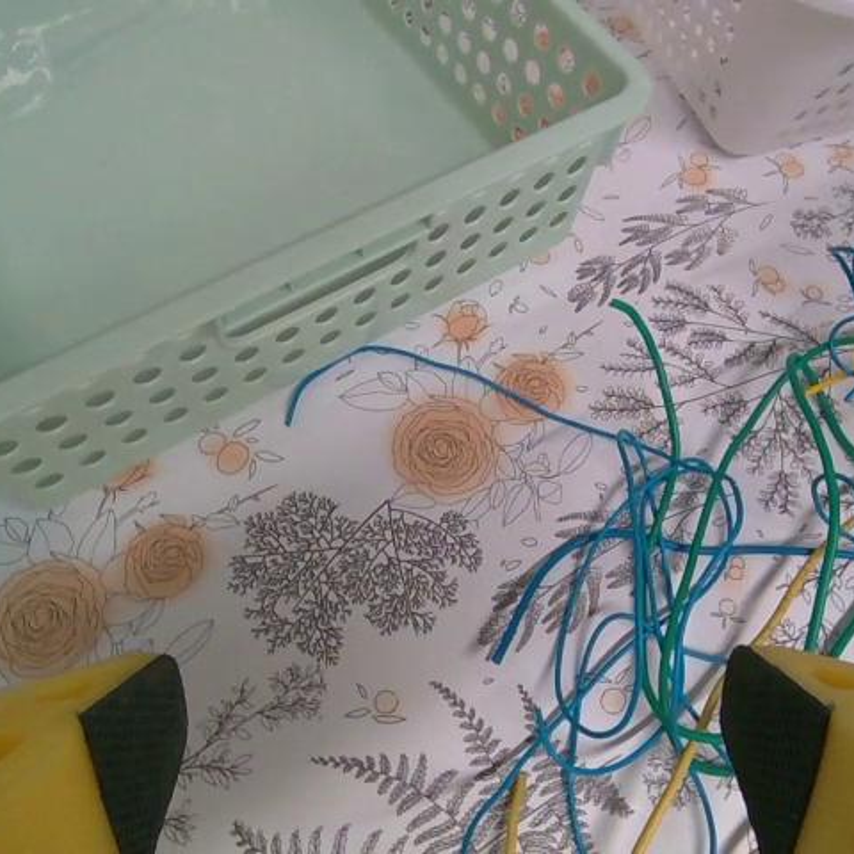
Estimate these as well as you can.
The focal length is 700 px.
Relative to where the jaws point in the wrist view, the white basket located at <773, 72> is 0.08 meters up.
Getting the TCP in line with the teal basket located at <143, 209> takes 0.13 meters left and 0.03 meters up.
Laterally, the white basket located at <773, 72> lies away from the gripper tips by 0.12 meters right.
